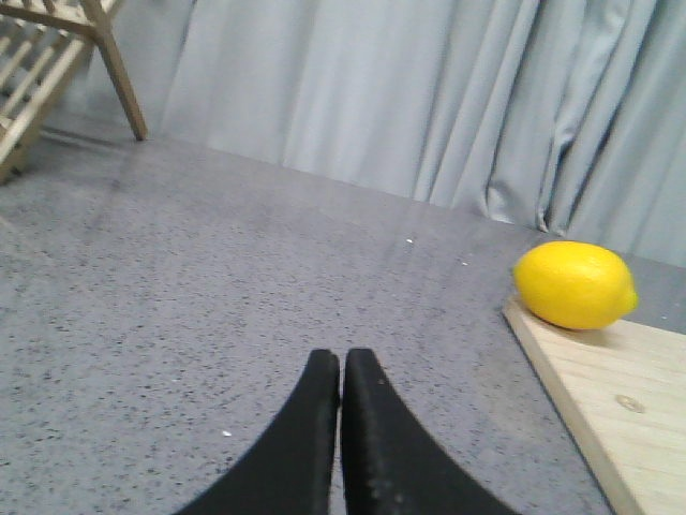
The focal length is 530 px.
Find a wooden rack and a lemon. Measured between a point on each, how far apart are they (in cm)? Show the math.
Wooden rack: pixel (48, 64), depth ~ 50.7 cm
Lemon: pixel (576, 283), depth ~ 38.0 cm
Difference in the image plane ~ 48.8 cm
Depth difference = 50.7 - 38.0 = 12.7 cm
Straight-line distance = sqrt(difference in the image plane**2 + depth difference**2) = sqrt(48.8**2 + 12.7**2) = 50.4 cm
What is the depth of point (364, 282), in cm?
45.0
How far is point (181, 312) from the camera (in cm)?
33.4
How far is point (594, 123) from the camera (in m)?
0.72
